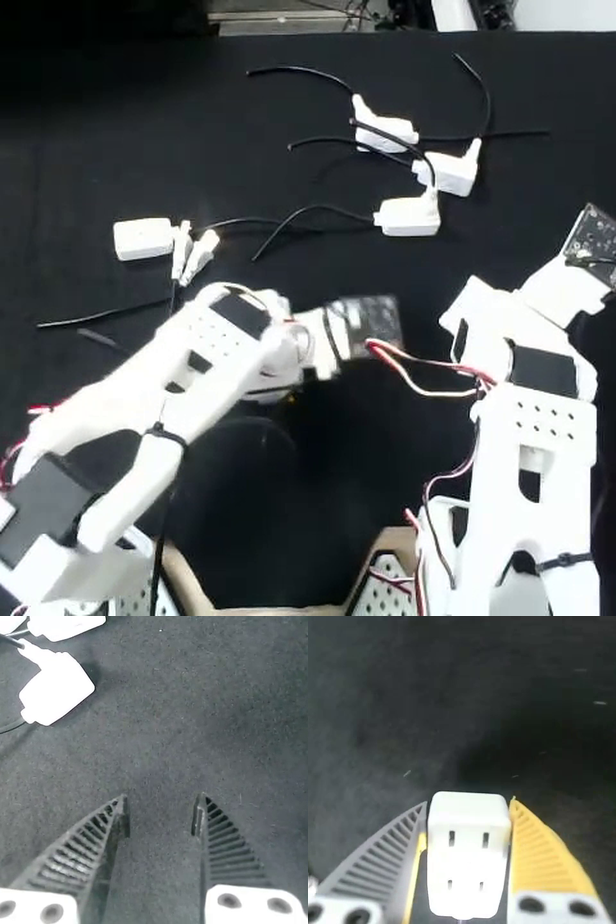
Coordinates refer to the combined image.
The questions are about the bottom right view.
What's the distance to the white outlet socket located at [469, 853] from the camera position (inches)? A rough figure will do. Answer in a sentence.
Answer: The white outlet socket located at [469, 853] lies at roughly 5 in from the camera.
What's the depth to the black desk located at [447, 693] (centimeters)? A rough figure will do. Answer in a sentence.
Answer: The black desk located at [447, 693] appears at a camera distance of 13 cm.
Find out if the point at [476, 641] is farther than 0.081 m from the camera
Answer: Yes
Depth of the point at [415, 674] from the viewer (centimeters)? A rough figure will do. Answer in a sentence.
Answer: The distance from the camera to the point at [415, 674] is 13 cm.
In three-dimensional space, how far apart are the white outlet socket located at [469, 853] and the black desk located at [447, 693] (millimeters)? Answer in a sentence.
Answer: Going straight from the white outlet socket located at [469, 853] to the black desk located at [447, 693] covers 70 mm.
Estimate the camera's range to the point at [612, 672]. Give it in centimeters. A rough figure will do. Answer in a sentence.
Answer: Relative to the camera, the point at [612, 672] sits at a depth of 12 cm.
